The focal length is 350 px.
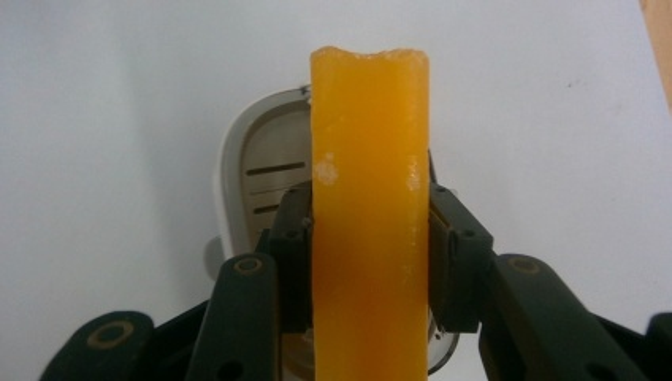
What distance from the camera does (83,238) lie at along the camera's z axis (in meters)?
0.181

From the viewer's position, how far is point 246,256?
76mm

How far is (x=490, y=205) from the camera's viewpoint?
0.631 feet

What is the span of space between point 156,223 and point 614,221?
0.255 m

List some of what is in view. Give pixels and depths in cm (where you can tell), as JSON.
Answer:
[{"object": "white dish", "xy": [238, 170], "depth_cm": 13.5}, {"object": "orange bar", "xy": [368, 215]}]

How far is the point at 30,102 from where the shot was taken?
184 millimetres

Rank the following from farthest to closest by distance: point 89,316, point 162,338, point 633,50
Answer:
point 633,50
point 89,316
point 162,338

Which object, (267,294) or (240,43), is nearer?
(267,294)

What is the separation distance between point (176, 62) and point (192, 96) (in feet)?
0.068

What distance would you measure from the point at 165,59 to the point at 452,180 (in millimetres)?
172

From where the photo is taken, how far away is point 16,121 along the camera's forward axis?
0.183 meters

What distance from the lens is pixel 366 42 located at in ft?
0.636

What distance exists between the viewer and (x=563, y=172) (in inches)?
7.68

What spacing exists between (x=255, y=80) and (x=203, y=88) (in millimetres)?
29

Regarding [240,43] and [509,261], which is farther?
[240,43]

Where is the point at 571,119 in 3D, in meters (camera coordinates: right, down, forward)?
(0.136, -0.040, 0.197)

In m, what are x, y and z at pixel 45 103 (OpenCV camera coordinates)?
(-0.156, -0.046, 0.184)

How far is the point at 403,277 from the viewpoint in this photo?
83 millimetres
